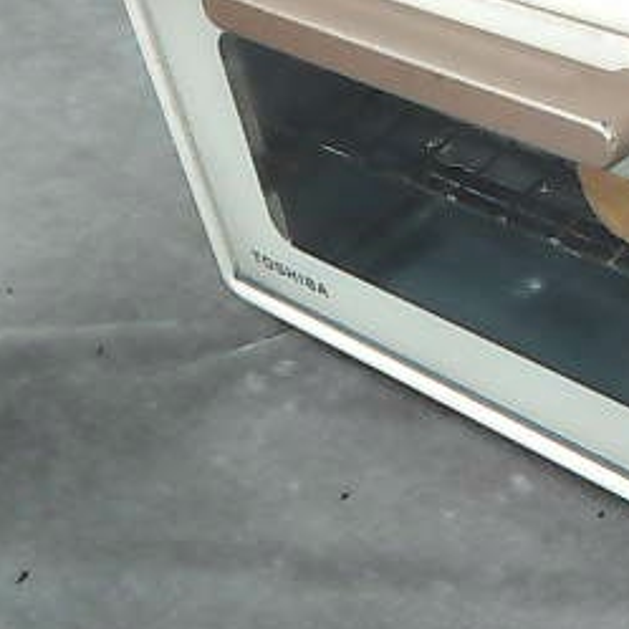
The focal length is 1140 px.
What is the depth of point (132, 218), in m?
0.564
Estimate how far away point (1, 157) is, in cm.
60.7
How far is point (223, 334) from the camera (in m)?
0.504
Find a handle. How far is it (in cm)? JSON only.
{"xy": [579, 112], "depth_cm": 25.5}
